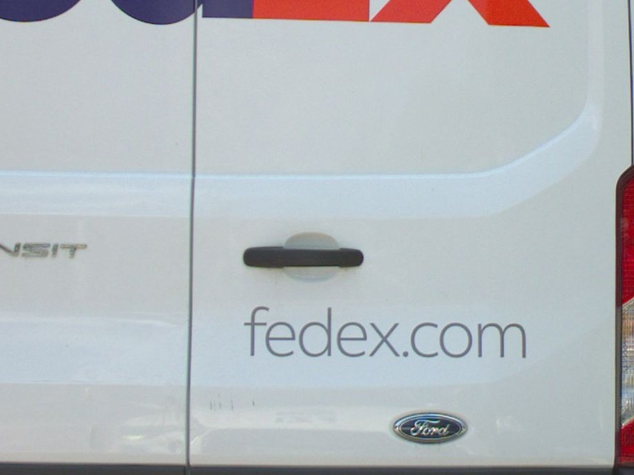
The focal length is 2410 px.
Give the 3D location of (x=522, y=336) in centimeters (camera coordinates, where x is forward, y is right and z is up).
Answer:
(477, 41, -19)

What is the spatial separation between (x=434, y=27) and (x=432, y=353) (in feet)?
2.11

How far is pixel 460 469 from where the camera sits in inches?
186

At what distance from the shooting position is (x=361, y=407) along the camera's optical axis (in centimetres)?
475

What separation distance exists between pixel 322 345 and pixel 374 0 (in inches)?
27.1

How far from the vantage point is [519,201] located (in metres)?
4.79

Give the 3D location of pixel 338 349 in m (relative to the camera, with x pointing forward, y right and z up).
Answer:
(4.74, 0.04, -0.22)

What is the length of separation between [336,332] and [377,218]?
0.24 m

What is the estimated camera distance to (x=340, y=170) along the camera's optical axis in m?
4.78

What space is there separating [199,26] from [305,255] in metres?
0.50

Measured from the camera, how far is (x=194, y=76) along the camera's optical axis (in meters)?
4.82

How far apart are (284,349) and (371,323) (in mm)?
182

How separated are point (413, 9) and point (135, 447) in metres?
1.02

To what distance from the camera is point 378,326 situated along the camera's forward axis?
477 cm

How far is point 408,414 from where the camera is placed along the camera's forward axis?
15.5 feet

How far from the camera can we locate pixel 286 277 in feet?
15.7

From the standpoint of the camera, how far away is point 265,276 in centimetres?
473

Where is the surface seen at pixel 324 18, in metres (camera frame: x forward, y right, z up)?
(4.79, 0.01, 0.43)
